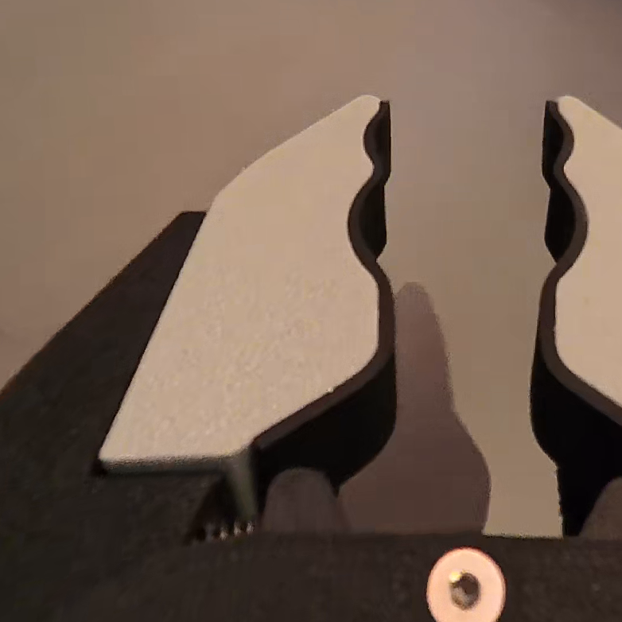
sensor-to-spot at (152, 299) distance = 8.8 cm
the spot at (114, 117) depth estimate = 21.9 cm
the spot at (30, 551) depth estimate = 6.9 cm
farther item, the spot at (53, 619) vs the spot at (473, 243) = the spot at (473, 243)
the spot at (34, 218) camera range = 20.2 cm
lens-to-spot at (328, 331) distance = 8.0 cm
